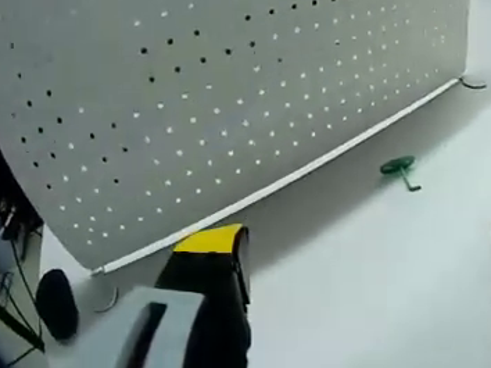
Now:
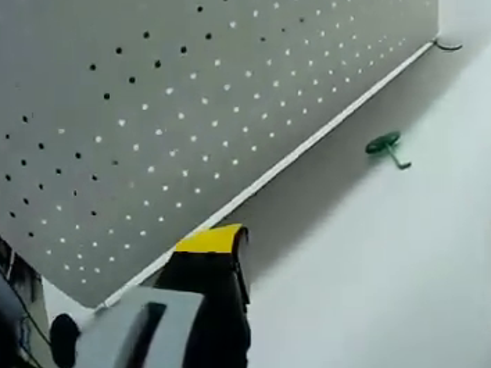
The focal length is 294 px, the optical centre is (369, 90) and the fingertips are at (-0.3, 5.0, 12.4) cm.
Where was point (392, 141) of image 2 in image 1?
[406, 165]
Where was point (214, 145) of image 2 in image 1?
[241, 142]
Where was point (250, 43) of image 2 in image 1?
[288, 56]
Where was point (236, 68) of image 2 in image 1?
[273, 76]
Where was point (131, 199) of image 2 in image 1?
[154, 176]
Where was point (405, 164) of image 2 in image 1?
[415, 187]
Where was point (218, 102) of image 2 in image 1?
[252, 104]
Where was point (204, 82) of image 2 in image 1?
[242, 84]
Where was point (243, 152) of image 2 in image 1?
[267, 153]
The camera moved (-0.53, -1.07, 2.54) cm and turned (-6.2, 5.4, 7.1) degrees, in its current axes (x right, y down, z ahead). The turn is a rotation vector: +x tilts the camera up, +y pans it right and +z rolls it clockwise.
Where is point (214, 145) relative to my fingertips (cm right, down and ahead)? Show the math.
Same point in image 1: (241, 142)
Lens distortion: large, but it has little effect on this depth
Corrected for the turn = (241, 142) rotated by (6.2, -5.4, -7.1) degrees = (215, 129)
Disparity in y = 129 - 145 = -16 px
Pixels from centre = 129 - 90 = 39 px
Depth = (focal length · move down - pixels from centre · move ahead) / disparity = (294 · (-1.07) - 39 · 2.54) / (-16) = (-314.58 - 99.06) / (-16) = -413.64 / (-16) = 25.9 cm
Right of the camera ≈ -15.3 cm
Down from the camera ≈ 5.4 cm
Offset = (right, down, depth) - fingertips = (-15.3, 5.4, 25.9) - (-0.3, 5.0, 12.4) = (-15.0, 0.4, 13.5) cm
Would closing now pinch that exact spot? no
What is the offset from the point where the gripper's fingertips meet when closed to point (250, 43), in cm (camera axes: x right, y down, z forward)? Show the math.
Same point in image 1: (288, 56)
Lens distortion: small
Corrected for the turn = (288, 56) rotated by (6.2, -5.4, -7.1) degrees = (250, 34)
Disparity in y = 34 - 43 = -9 px, too small to triangulate
Depth ≈ 26.0 cm
Right of the camera ≈ -11.2 cm
Down from the camera ≈ -4.4 cm
Offset = (right, down, depth) - fingertips = (-11.2, -4.4, 26.0) - (-0.3, 5.0, 12.4) = (-10.9, -9.4, 13.6) cm
Would closing now pinch that exact spot? no
